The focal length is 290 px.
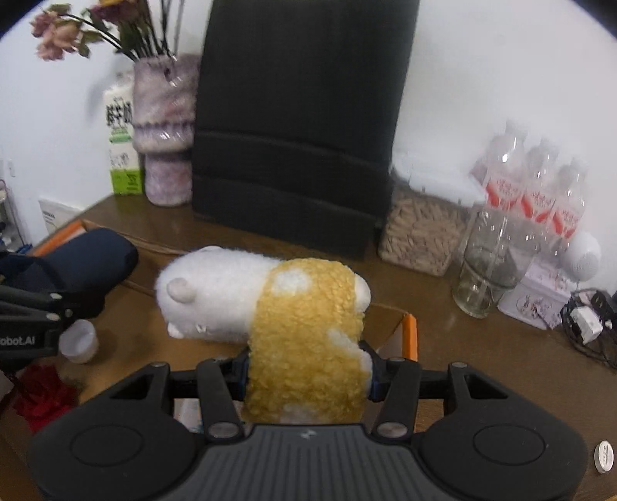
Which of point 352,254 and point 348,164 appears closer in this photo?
point 348,164

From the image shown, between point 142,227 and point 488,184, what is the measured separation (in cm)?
48.3

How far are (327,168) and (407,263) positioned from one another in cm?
15.6

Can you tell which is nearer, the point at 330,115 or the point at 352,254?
the point at 330,115

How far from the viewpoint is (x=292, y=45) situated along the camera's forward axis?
234 millimetres

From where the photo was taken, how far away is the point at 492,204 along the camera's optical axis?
0.984ft

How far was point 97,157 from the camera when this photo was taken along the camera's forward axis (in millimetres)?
541

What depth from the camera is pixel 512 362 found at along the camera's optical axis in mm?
252

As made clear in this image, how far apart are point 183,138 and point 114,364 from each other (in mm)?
312

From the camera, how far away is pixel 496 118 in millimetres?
291

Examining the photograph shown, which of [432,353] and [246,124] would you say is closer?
[432,353]

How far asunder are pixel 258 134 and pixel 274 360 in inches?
11.53

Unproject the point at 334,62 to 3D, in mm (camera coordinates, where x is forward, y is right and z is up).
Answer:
(234, 25, 222)

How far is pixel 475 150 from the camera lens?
331 mm

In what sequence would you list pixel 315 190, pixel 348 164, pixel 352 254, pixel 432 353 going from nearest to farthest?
pixel 432 353
pixel 348 164
pixel 315 190
pixel 352 254

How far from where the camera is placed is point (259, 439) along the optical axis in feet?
0.174

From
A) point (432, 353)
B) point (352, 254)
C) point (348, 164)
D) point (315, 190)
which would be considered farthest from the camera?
point (352, 254)

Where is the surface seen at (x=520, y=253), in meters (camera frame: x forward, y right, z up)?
(0.294, 0.269, 0.032)

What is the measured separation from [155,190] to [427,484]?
1.590 ft

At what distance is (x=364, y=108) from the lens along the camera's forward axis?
252 mm

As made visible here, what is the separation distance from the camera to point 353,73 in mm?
234

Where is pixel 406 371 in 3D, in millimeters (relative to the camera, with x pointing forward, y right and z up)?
(88, 32, -31)

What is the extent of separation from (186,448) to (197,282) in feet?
0.296
